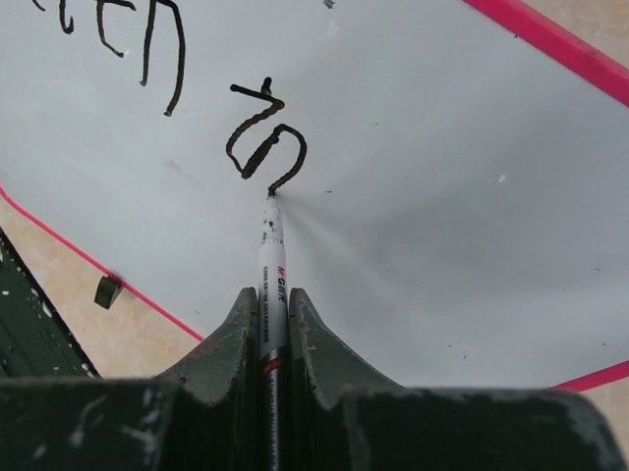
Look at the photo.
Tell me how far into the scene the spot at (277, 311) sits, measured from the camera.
The depth is 0.113m.

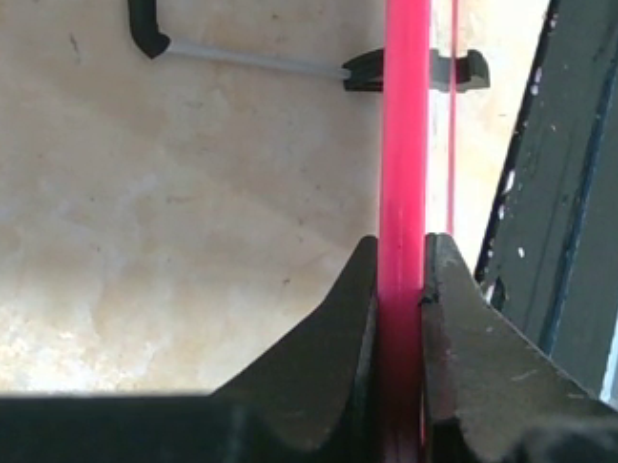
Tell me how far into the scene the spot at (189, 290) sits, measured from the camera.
The depth is 0.340m.

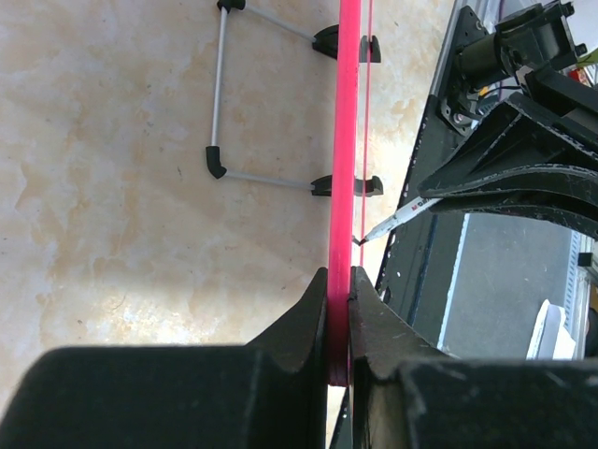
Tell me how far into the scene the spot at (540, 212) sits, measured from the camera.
The depth is 0.223m.

